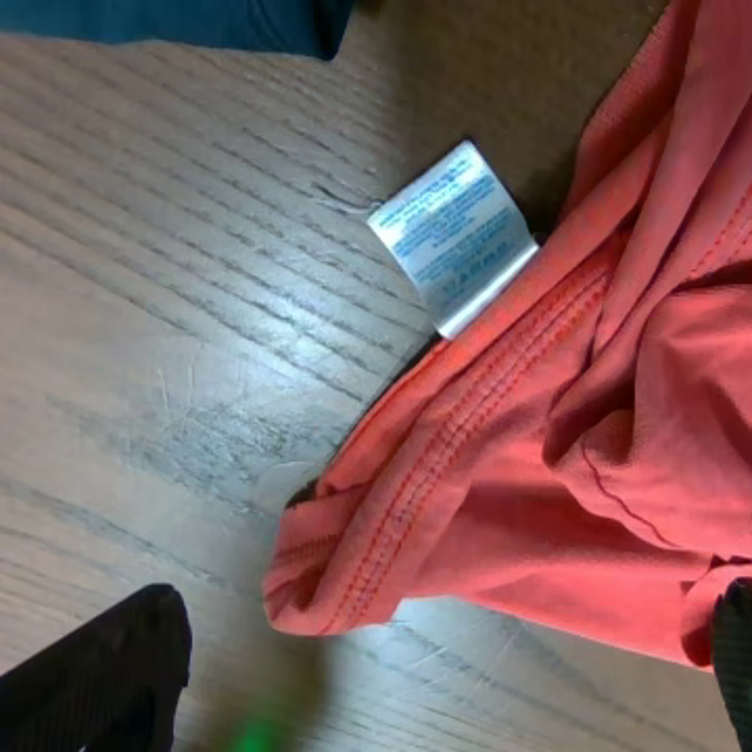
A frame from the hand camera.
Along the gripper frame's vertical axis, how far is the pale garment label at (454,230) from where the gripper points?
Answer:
30 mm up
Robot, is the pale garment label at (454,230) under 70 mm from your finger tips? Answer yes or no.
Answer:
no
